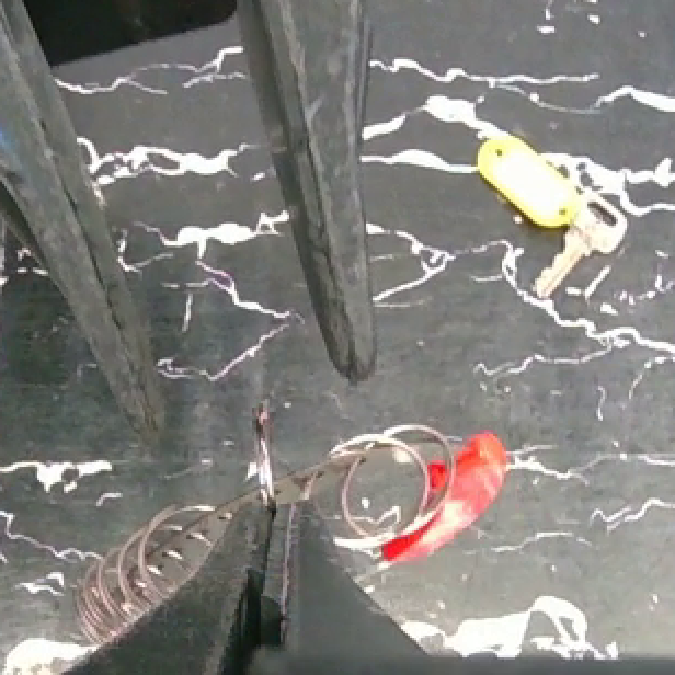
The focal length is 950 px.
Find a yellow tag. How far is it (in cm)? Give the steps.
Location: (538, 189)
Edge pixels: (485, 142), (572, 220)
Span in pixels = sqrt((572 - 485)^2 + (220 - 142)^2) = 117 px
Physical span: about 4.9 cm
Distance = focal length * physical span / span in pixels = 950 * 4.9 / 117 = 39.8 cm
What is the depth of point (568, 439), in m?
0.364
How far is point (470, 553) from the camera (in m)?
0.348
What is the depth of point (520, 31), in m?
0.422
